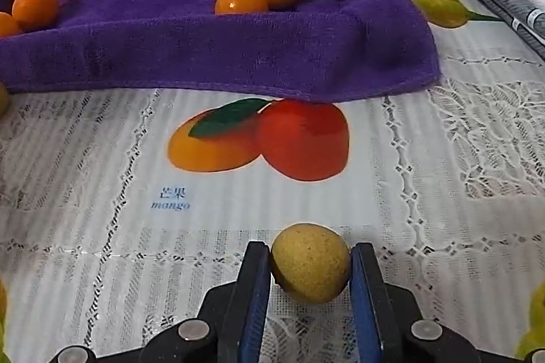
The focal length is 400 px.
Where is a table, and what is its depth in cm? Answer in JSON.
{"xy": [496, 166], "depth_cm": 16.7}
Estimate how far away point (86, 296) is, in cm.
12.9
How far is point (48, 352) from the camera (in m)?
0.112
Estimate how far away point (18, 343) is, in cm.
11.2
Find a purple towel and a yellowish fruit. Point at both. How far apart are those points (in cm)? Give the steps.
Purple towel: pixel (172, 37), depth ≈ 19.0 cm
Yellowish fruit: pixel (310, 271), depth ≈ 10.9 cm
Difference in the image plane ≈ 11.7 cm
Depth difference = 19.0 − 10.9 = 8.1 cm
Total distance = √(difference in the image plane² + depth difference²) = √(11.7² + 8.1²) = 14.2 cm
